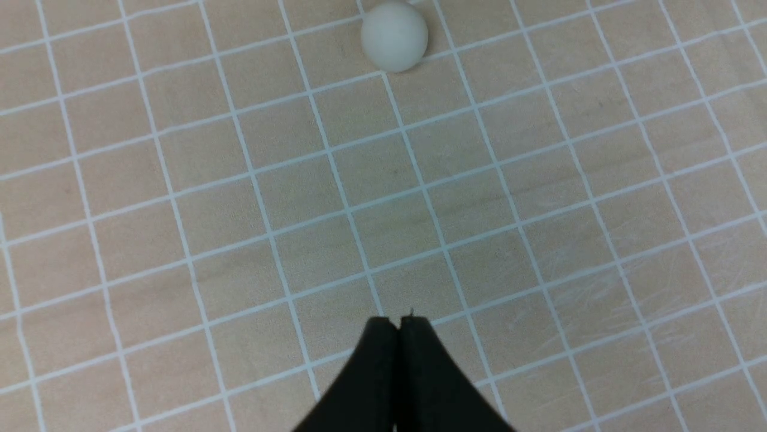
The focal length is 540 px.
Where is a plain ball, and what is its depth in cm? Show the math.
Pixel: (395, 30)
Edge pixels: (361, 36), (428, 36)
Apparent size = 428 - 361 = 67 px
Physical size ≈ 3.9 cm
Distance = focal length × physical size / apparent size = 540 × 3.9 / 67 = 31.4 cm
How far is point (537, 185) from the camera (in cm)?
33.0
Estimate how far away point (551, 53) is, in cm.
34.8
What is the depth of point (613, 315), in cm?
31.7
